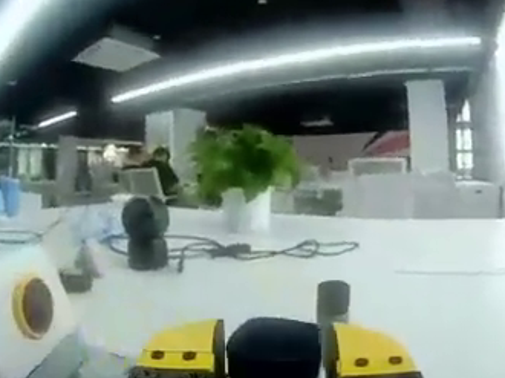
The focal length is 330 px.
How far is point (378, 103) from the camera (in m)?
5.38
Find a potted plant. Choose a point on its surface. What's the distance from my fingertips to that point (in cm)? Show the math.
Where the fingertips would meet: pixel (316, 303), depth ≈ 12.8 cm
Potted plant: pixel (241, 162), depth ≈ 89.0 cm
Forward = object depth − fingertip depth = 89.0 − 12.8 = 76.2 cm
Right of the fingertips ≈ -14.3 cm
Down from the fingertips ≈ -7.6 cm
Straight-line distance = √(forward² + right² + down²) = √(76.2² + (-14.3)² + (-7.6)²) = 77.9 cm
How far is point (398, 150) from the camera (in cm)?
519.0
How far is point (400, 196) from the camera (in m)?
1.40
